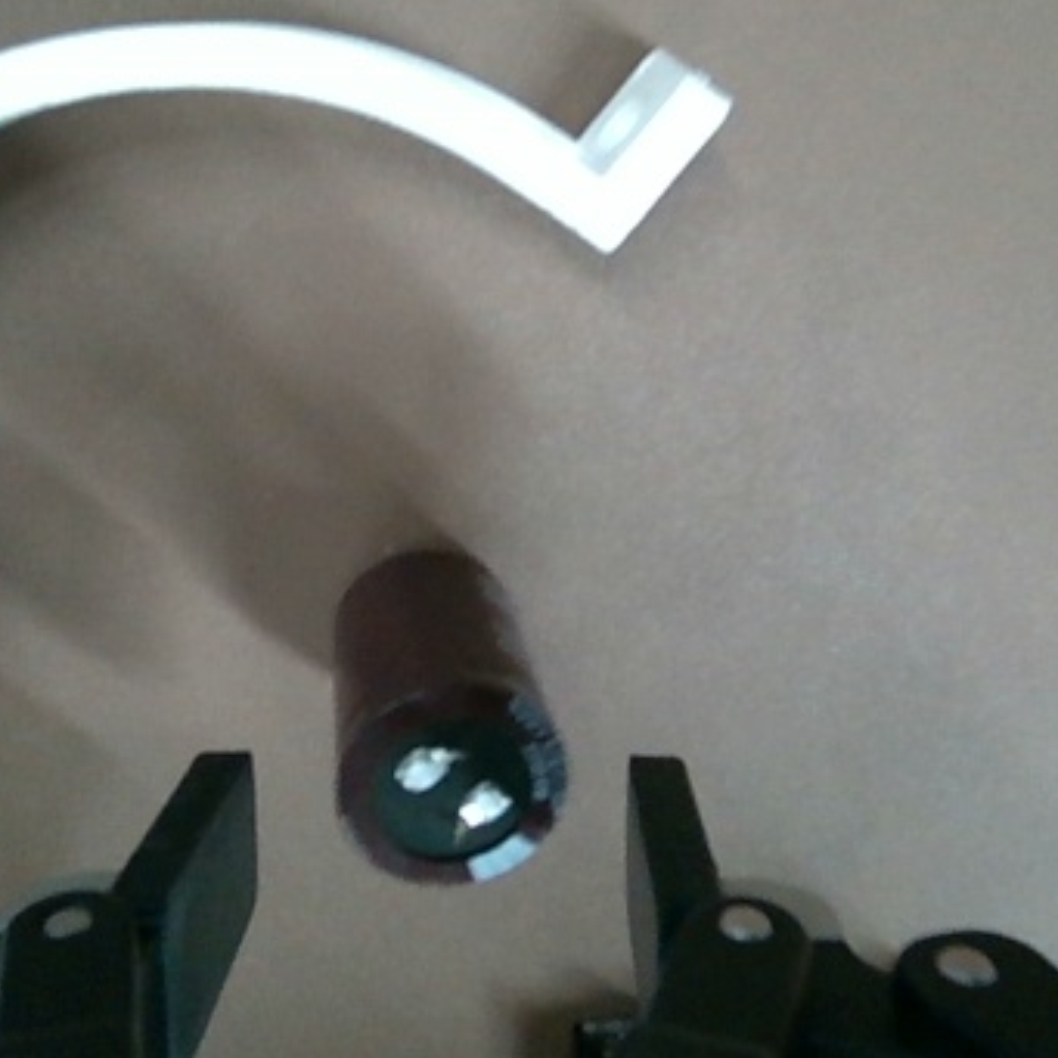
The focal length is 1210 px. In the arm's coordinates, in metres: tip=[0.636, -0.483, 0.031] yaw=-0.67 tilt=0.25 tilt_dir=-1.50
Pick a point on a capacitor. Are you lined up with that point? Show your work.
Capacitor: at (451, 752)
Going straight down, the gripper lands at: (413, 730)
Error right in the image ≈ 0.001 m
Error up in the image ≈ 0.024 m
Image right, in the arm's axes = (cos(yaw), sin(yaw)) = (cos(-0.67), sin(-0.67)) = (0.784, -0.621)
Image up, in the arm's axes = (-sin(yaw), cos(yaw)) = (0.621, 0.784)
Move = error right * image right + error up * image up = 0.001 * (0.784, -0.621) + 0.024 * (0.621, 0.784) = (0.016, 0.018) m
Goal = tip + move = (0.636, -0.483) + (0.016, 0.018) = (0.652, -0.465) m
Length of the move = sqrt(0.016^2 + 0.018^2) = 0.024 m
Lined up (within 0.02 m)? 0.024 >= 0.02, so no
